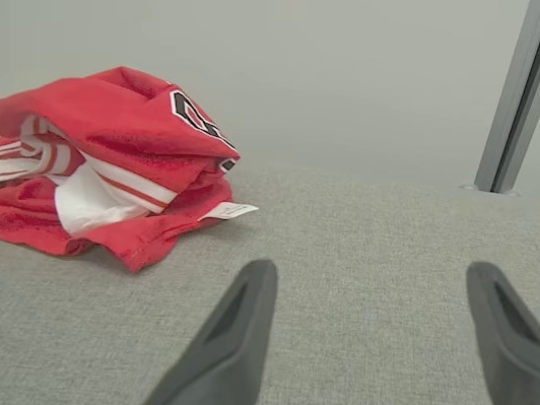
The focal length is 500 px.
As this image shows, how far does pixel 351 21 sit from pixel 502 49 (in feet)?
0.67

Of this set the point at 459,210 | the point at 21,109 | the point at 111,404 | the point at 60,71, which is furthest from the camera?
the point at 60,71

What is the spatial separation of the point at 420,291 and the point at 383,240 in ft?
0.20

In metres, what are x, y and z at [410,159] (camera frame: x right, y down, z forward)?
(0.208, -0.064, 0.727)

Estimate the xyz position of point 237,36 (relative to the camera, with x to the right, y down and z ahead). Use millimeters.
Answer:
(-39, -219, 702)

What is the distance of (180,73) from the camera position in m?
0.74

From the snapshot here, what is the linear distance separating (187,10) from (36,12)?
7.98 inches

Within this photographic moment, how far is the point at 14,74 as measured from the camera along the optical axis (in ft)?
2.62

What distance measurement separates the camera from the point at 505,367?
7.2 cm

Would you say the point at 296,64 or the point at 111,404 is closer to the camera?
the point at 111,404

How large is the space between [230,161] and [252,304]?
0.26 metres

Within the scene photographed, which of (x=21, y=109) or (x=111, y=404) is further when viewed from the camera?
(x=21, y=109)

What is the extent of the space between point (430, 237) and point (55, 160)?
9.76 inches

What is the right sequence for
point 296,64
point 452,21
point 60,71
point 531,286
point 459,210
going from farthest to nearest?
point 60,71 → point 296,64 → point 452,21 → point 459,210 → point 531,286

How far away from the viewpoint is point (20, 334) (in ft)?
0.86

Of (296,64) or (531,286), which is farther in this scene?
(296,64)

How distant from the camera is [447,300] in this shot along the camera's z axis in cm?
27.8

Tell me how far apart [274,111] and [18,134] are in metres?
0.42

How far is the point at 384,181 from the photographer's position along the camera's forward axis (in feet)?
1.42

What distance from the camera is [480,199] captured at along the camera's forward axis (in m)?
0.41

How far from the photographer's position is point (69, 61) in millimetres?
770

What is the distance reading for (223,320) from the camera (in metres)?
0.09

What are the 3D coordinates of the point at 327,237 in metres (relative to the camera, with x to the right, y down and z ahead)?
(0.039, 0.024, 0.338)
